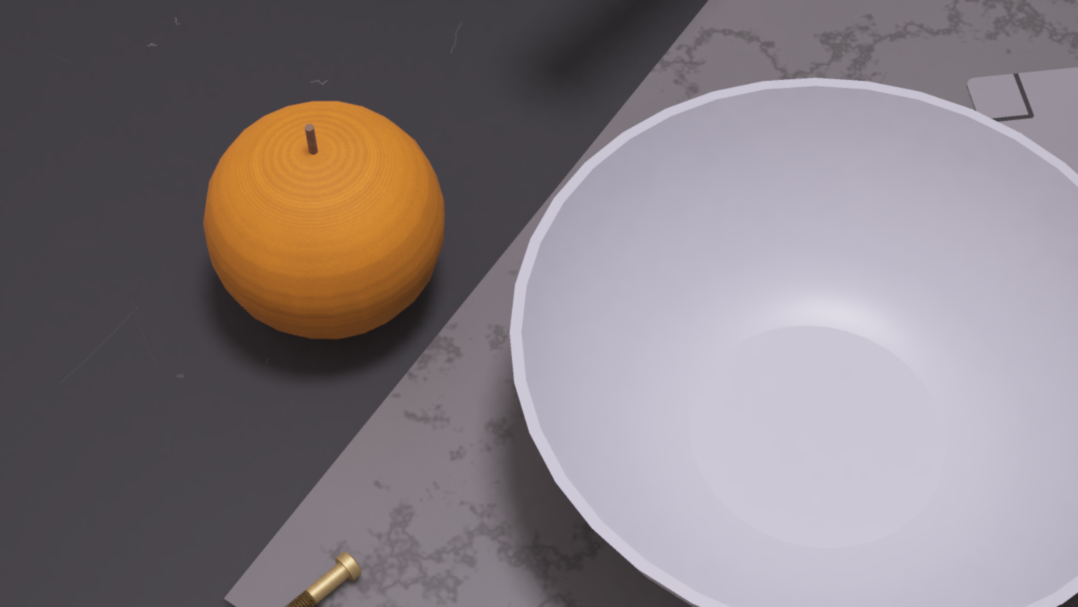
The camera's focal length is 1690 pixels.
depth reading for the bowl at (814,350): 49 cm
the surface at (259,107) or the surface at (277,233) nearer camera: the surface at (277,233)
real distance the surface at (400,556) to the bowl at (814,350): 13 cm
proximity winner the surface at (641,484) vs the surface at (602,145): the surface at (641,484)
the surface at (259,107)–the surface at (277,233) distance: 11 cm
